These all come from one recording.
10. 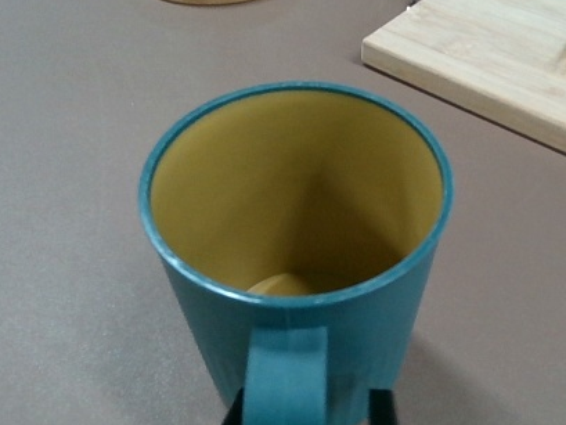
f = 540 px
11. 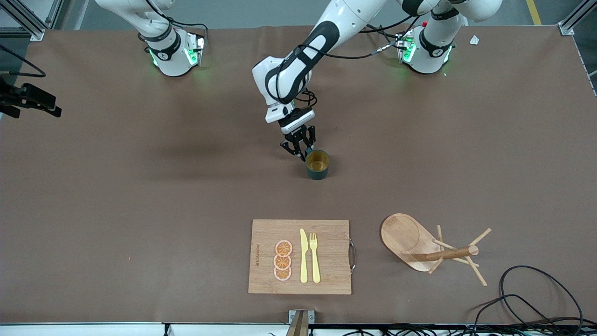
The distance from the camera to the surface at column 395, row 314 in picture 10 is 136 mm.
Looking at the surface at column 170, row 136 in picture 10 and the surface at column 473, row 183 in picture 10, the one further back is the surface at column 473, row 183 in picture 10.
